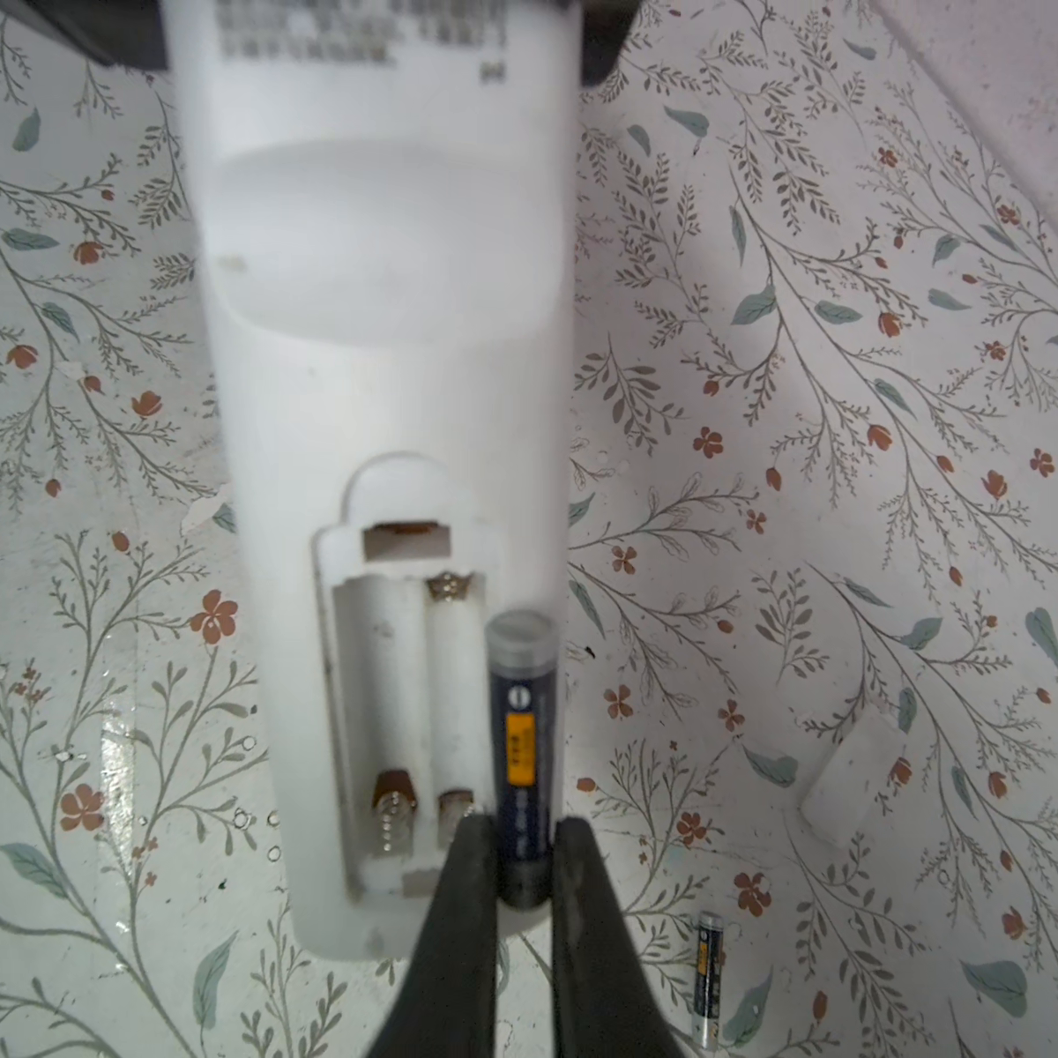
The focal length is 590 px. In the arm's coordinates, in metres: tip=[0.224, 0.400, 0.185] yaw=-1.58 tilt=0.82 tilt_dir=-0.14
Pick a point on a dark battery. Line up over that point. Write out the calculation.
Dark battery: pixel (520, 714)
Going straight down, the gripper lands at: (519, 852)
Offset right in the picture: about -0.002 m
Offset up in the picture: about 0.019 m
Picture right, in the arm's axes = (cos(yaw), sin(yaw)) = (cos(-1.58), sin(-1.58)) = (-0.009, -1.000)
Picture up, in the arm's axes = (-sin(yaw), cos(yaw)) = (1.000, -0.009)
Move = offset right * picture right + offset up * picture up = -0.002 * (-0.009, -1.000) + 0.019 * (1.000, -0.009) = (0.019, 0.002) m
Target = tip + move = (0.224, 0.400) + (0.019, 0.002) = (0.243, 0.402) m
Distance to move = sqrt(0.019^2 + 0.002^2) = 0.019 m
Lined up to begin with (within 0.02 m)? 0.019 < 0.02, so yes
